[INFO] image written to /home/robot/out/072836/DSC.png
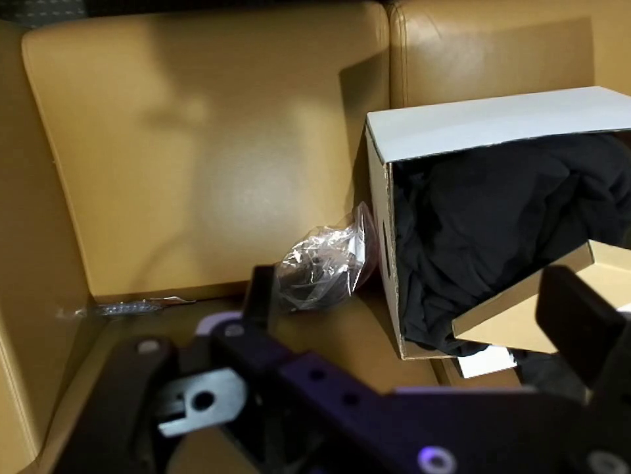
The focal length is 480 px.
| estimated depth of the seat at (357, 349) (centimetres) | 77.4 |
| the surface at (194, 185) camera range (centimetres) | 83.4 |
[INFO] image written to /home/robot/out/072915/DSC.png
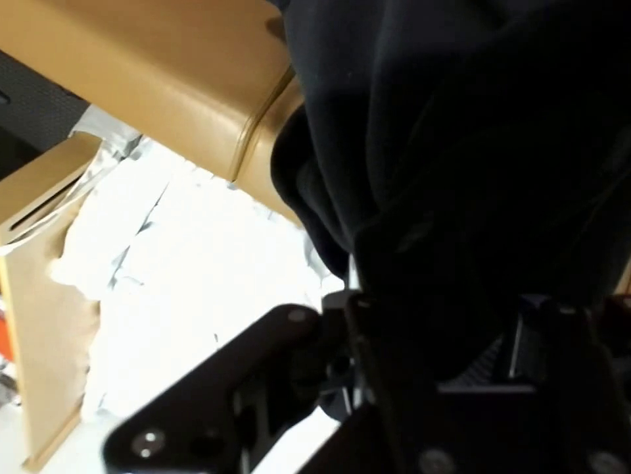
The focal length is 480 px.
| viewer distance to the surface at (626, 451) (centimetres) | 7.0 |
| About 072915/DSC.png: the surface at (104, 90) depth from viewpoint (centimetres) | 71.9 |
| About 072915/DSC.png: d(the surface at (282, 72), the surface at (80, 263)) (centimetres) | 64.3 |
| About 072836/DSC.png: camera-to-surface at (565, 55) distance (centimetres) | 81.7 |
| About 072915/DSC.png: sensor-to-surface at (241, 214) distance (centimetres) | 104.7 |
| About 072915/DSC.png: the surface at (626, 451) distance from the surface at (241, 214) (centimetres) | 100.2 |
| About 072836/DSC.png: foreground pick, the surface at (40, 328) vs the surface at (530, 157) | surface at (530, 157) |
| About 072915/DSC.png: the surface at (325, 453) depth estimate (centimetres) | 8.2 |
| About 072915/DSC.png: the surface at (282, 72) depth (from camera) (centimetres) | 70.3 |
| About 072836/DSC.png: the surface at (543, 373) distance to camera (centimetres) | 68.1 |
